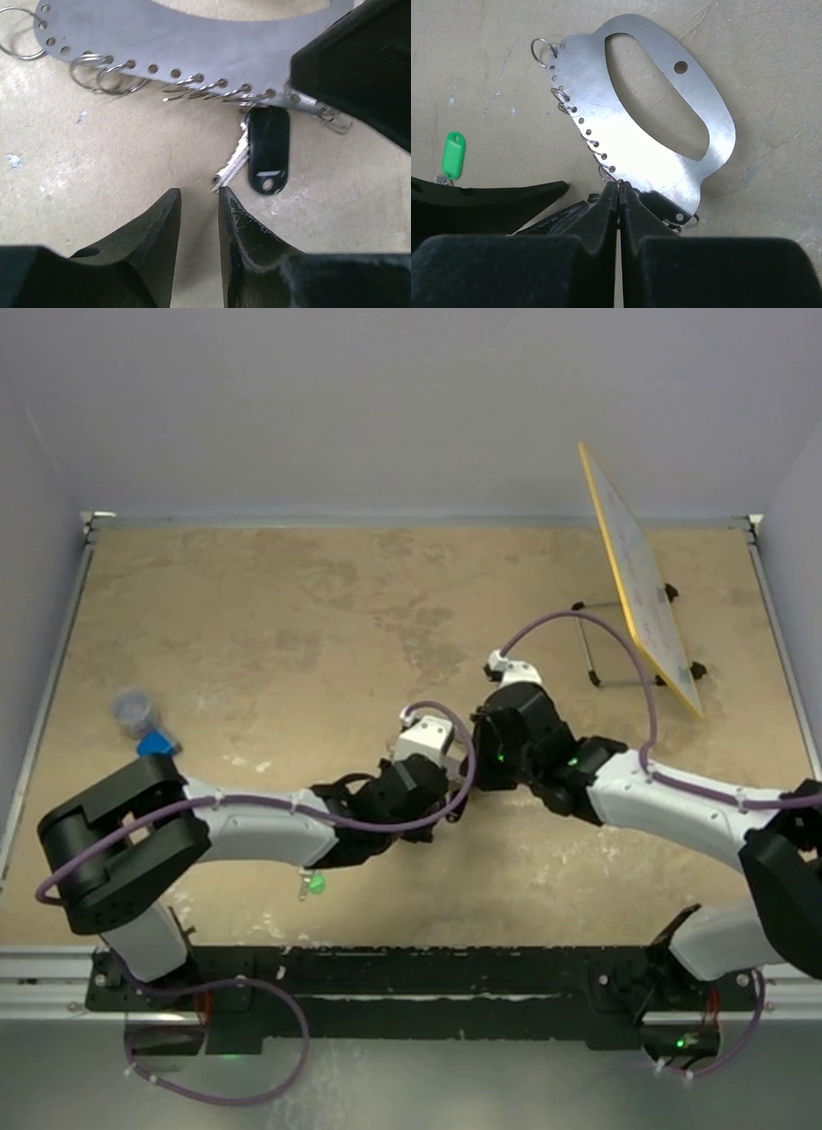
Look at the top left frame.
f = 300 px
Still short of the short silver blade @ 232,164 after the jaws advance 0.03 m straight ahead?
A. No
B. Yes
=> A
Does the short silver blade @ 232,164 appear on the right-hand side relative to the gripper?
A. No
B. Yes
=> B
